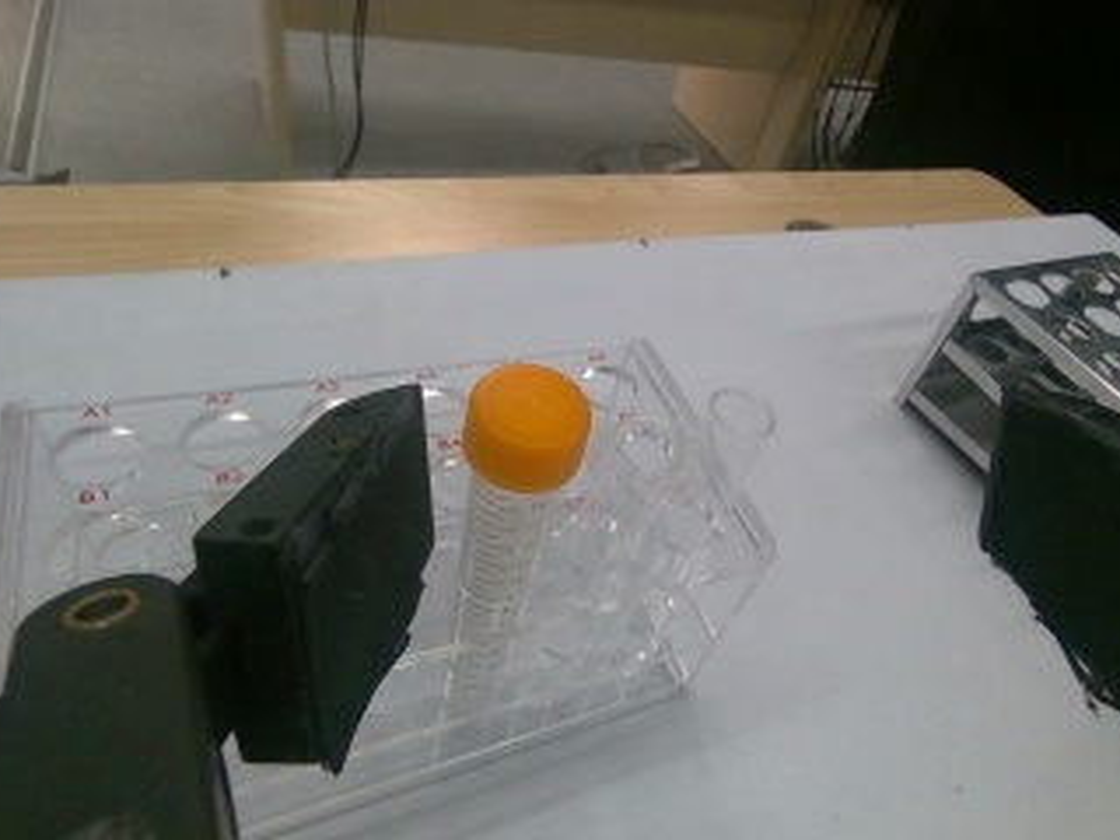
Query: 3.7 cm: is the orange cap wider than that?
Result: No.
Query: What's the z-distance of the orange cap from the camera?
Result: Roughly 12.2 cm.
